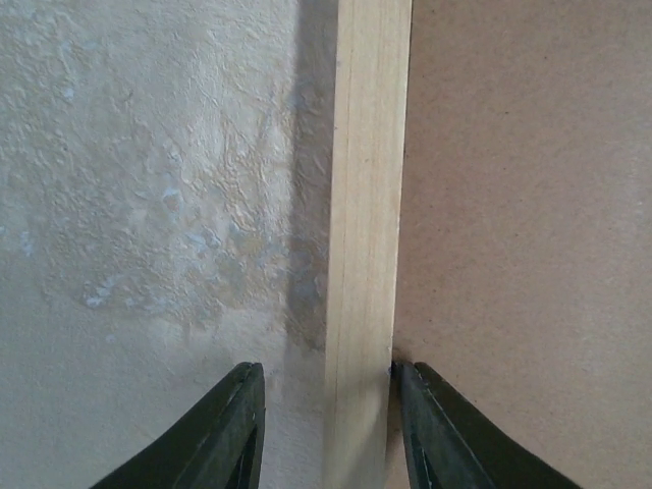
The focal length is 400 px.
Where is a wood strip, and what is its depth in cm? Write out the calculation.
Location: (372, 25)
Endpoints: (330, 242), (397, 245)
Apparent size = sqrt((397 - 330)^2 + (245 - 242)^2) = 67 px
Actual size ≈ 1.5 cm
Distance from the camera = focal length * actual size / apparent size = 400 * 1.5 / 67 = 9.0 cm
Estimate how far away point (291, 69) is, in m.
0.099
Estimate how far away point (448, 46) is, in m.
0.089
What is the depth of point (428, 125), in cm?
9.1
